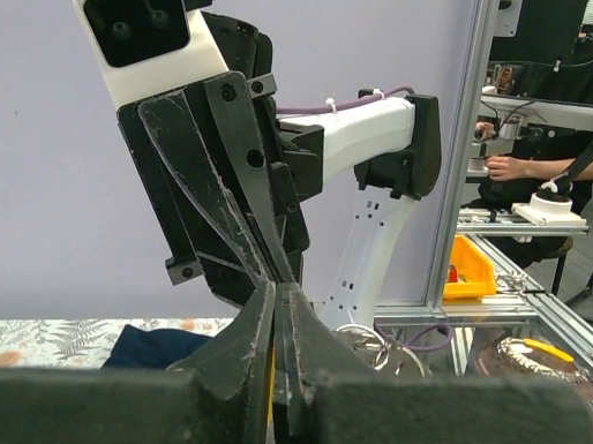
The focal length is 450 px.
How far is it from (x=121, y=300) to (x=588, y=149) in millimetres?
1413

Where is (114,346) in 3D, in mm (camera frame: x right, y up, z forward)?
(-291, -200, 703)

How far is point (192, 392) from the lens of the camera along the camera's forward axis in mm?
36

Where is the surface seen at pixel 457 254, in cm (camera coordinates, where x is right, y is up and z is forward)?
(38.4, -7.7, 107.9)

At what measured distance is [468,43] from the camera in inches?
30.14

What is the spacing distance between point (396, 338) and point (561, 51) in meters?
0.620

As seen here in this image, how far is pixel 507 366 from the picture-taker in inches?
30.52

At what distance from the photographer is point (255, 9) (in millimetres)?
723

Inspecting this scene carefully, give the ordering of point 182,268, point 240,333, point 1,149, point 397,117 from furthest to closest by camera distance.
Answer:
point 1,149 > point 397,117 > point 182,268 > point 240,333

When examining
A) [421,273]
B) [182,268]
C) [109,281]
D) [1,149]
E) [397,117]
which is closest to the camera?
[182,268]

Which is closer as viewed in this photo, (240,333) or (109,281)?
(240,333)

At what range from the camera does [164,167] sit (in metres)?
0.210

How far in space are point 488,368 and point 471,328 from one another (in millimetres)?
128

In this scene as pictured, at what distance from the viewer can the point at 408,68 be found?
0.778 metres

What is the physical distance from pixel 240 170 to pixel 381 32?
0.649m

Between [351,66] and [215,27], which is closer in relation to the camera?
[215,27]

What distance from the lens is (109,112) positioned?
756 millimetres

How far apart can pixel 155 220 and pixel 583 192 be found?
1450mm

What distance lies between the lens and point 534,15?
0.857m

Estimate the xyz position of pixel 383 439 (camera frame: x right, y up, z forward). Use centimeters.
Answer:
(0.6, -1.5, 3.0)

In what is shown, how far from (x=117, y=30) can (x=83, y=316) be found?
0.824 m

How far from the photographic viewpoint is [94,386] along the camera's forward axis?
0.032 m

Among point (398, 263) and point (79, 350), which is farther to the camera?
point (398, 263)
